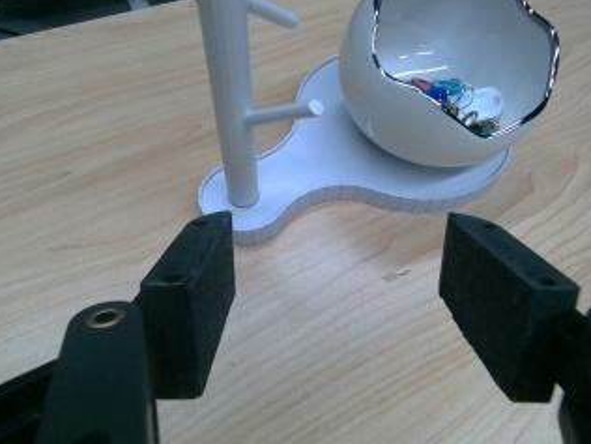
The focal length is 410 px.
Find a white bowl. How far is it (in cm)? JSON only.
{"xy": [475, 38], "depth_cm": 29.1}
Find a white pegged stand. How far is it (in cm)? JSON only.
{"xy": [324, 165], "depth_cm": 28.1}
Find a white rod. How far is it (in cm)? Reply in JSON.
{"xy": [283, 111], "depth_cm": 18.1}
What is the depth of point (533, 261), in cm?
7.7
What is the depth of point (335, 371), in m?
0.22
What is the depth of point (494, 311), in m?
0.08
